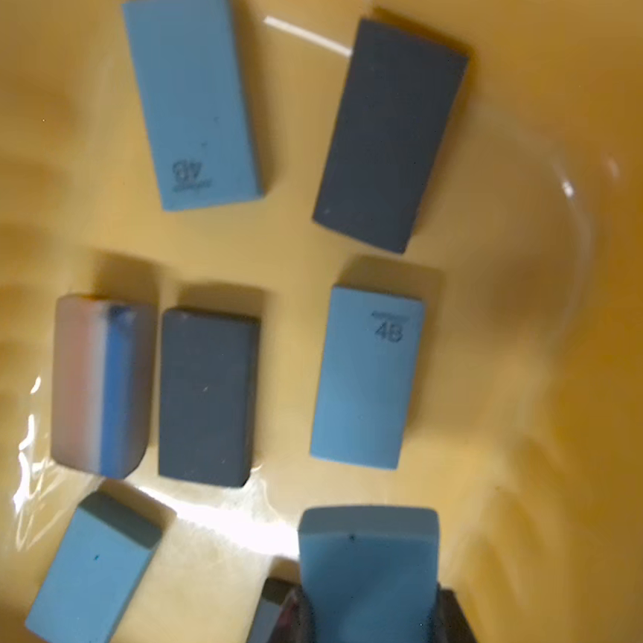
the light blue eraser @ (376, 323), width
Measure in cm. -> 2.4 cm
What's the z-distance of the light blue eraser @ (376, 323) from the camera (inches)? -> 5.1 in
